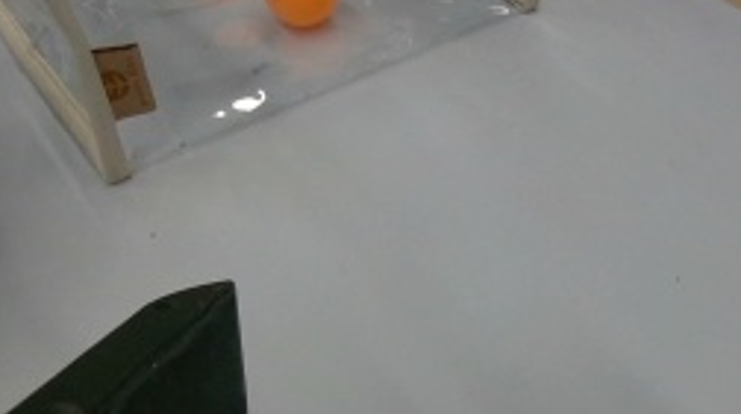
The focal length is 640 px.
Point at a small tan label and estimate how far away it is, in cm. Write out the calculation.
Pixel: (119, 63)
Endpoints: (114, 48), (134, 112)
Size in the image = sqrt((134 - 114)**2 + (112 - 48)**2) = 67 px
Real size ~ 2.7 cm
Distance = focal length * real size / size in the image = 640 * 2.7 / 67 = 25.8 cm
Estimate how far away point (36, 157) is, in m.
0.281
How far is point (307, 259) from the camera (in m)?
0.254
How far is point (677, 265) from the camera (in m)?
0.260
